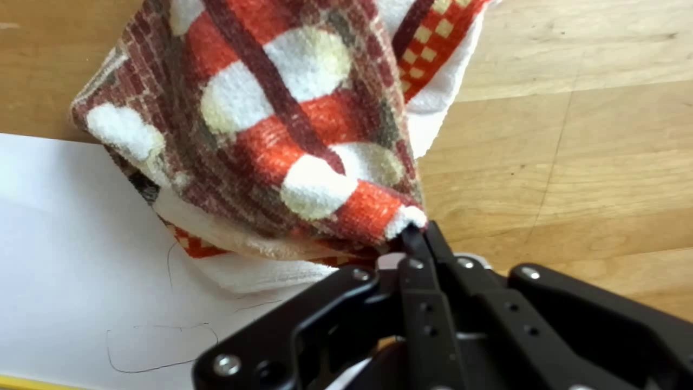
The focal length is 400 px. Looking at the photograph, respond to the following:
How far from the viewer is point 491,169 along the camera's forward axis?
248mm

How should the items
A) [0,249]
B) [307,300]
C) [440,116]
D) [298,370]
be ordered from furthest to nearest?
[0,249], [440,116], [307,300], [298,370]

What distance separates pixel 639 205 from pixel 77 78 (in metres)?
0.349

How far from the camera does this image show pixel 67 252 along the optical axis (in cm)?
24.8

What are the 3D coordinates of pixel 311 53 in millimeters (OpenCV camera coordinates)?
(-14, -55, 151)

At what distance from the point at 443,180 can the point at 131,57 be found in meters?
0.180

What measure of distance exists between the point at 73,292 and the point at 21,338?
0.053 metres

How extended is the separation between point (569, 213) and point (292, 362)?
0.769 ft

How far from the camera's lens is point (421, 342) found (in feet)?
0.278

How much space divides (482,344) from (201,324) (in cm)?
22.5

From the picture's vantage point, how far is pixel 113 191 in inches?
9.34

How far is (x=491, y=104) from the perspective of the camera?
235 millimetres

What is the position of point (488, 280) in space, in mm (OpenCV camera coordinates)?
(41, 25, 118)

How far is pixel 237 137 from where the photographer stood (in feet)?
0.510

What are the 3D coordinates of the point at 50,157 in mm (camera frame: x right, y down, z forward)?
(-172, -23, 229)

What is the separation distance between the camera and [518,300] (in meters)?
0.100

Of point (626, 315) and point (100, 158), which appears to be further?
point (100, 158)

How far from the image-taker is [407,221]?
0.154 m

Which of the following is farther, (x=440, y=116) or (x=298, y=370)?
(x=440, y=116)

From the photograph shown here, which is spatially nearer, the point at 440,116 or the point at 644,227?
the point at 440,116

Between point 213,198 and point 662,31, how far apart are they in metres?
0.264

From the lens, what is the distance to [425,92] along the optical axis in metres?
0.207

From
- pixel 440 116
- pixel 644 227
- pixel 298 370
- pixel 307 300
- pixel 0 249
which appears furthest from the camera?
pixel 644 227
